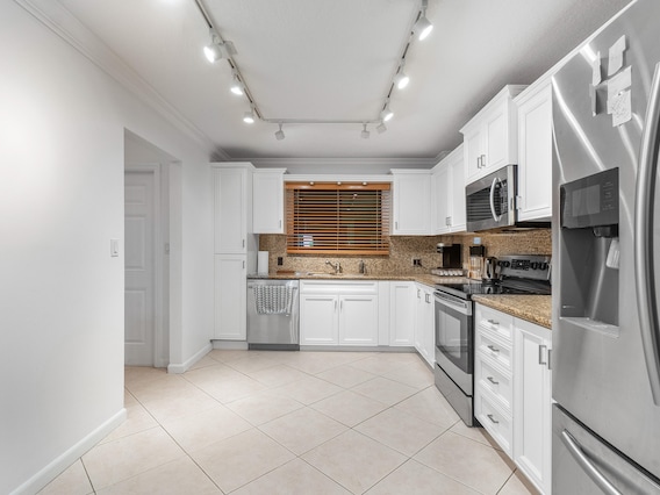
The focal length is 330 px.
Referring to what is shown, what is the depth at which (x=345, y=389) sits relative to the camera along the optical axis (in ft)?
9.71

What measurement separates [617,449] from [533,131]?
5.89 feet

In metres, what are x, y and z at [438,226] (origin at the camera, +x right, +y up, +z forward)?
(1.32, 0.26, 4.00)

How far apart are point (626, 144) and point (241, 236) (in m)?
3.81

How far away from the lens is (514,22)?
1.81m

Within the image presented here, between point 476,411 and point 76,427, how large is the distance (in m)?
2.51

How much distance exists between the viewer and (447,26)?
1.85 m

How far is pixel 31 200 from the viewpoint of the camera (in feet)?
5.74

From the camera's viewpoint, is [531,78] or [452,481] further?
[531,78]

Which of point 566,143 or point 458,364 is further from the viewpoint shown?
point 458,364

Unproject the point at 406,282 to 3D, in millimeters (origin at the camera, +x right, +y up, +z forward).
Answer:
(922, -427, 3990)

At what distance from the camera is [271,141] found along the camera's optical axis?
3.93 m

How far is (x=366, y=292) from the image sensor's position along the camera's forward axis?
4.03 m

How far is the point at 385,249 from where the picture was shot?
4.61m

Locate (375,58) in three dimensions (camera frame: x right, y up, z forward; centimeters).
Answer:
(30, 124, 218)

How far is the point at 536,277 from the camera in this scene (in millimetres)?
2498

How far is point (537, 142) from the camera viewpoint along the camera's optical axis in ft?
6.50

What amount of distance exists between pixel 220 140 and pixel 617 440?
410 cm

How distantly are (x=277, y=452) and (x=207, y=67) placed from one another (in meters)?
2.57

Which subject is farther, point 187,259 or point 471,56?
point 187,259

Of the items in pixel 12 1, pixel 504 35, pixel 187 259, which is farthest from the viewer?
pixel 187 259

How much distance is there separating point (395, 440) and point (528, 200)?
5.78ft

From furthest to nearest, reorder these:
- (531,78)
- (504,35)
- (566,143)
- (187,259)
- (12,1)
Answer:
(187,259)
(531,78)
(504,35)
(12,1)
(566,143)
